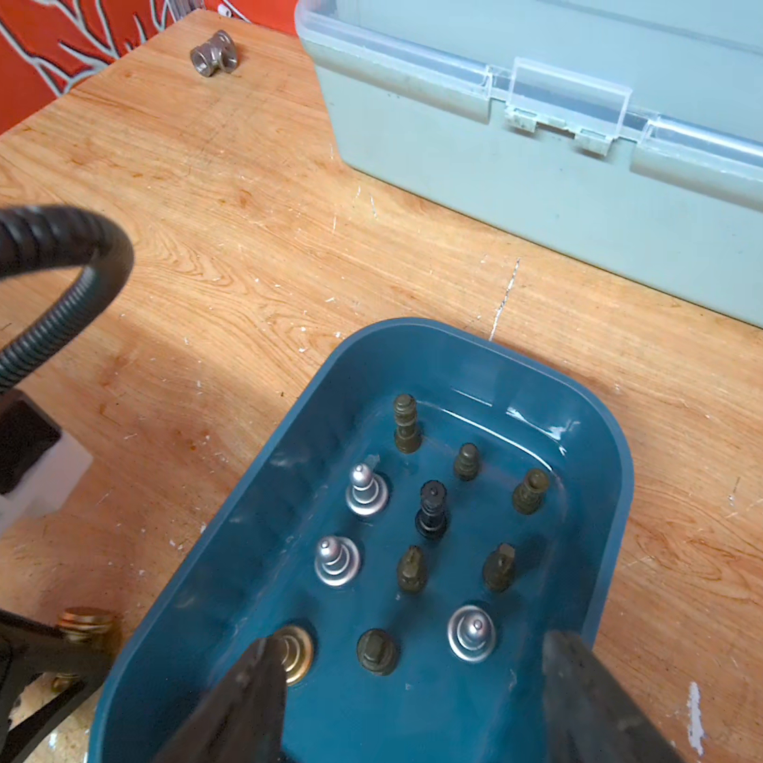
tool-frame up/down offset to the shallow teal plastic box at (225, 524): Down: 0.056 meters.
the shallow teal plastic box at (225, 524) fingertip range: 0.146 meters.
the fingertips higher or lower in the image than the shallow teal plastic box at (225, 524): Lower.
